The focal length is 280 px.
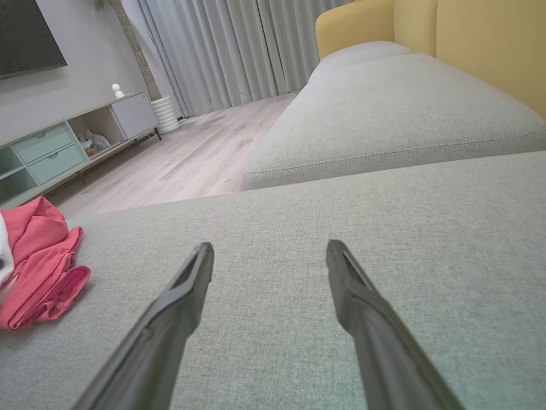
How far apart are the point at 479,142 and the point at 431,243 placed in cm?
33.8

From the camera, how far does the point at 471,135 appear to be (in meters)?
0.453

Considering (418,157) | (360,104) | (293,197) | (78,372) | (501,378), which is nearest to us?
(501,378)

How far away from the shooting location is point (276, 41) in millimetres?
3271

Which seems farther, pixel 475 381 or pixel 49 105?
pixel 49 105

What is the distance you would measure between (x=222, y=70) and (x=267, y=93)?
2.031 ft

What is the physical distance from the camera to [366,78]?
0.907 metres

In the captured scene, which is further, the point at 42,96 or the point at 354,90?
the point at 42,96

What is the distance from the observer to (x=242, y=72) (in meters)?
3.500

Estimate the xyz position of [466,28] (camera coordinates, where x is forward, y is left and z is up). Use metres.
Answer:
(0.904, -0.602, 0.551)

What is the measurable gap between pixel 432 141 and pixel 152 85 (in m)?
3.312

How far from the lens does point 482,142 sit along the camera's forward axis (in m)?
0.445

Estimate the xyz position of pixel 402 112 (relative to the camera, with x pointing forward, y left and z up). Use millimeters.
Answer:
(546, -245, 174)

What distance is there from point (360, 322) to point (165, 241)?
0.271m

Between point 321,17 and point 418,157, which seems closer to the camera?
point 418,157

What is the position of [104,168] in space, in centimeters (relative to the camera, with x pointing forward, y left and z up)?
(250.5, 151.6, 32.5)

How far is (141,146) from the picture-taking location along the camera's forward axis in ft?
9.724

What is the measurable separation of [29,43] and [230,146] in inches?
67.29

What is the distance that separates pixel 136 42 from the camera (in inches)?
117.82

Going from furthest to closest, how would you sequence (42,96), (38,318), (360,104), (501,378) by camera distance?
(42,96) > (360,104) > (38,318) > (501,378)

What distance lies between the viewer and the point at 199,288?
93 millimetres

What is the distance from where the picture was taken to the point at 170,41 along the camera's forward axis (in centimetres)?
348.5

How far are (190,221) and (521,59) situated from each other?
75.3 cm
